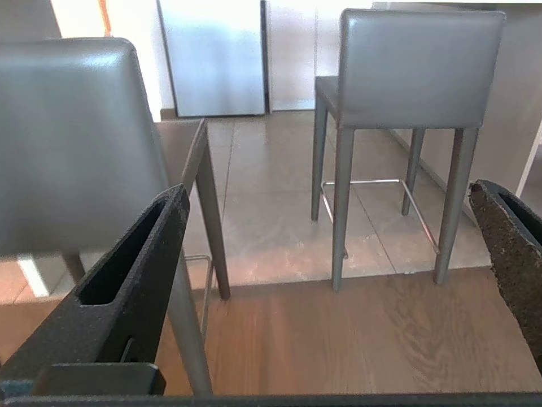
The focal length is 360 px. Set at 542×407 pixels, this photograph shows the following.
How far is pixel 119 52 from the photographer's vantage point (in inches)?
14.45

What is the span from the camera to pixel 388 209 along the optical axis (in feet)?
4.841

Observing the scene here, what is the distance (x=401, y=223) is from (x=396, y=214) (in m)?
0.064

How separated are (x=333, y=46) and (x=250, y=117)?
29.34 inches

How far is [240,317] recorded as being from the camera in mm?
1043

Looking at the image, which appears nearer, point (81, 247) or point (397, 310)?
point (81, 247)

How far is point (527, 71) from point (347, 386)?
0.982 meters

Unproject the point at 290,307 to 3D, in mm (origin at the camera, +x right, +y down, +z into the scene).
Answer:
(60, 304, 1064)

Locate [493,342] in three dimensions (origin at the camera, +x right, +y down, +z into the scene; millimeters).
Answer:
(595, 372, 911)

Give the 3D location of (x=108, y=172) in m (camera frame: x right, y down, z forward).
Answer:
(-0.183, -0.036, 0.432)

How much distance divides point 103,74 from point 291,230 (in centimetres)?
106.5

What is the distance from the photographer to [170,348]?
96.9 cm

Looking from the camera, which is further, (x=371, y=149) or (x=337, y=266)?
(x=371, y=149)

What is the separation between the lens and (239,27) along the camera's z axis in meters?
2.276

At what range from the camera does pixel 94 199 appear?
451 mm

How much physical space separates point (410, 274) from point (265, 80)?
5.744ft

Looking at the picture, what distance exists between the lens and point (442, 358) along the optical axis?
884 mm

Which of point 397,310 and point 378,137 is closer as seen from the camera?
point 397,310

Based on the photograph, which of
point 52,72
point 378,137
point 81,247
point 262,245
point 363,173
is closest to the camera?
point 52,72

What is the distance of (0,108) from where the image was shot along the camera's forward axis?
0.387 m

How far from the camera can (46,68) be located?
0.369 metres

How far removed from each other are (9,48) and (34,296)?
3.309 feet

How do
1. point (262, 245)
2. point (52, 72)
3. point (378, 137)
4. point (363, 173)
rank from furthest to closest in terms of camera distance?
point (378, 137)
point (363, 173)
point (262, 245)
point (52, 72)
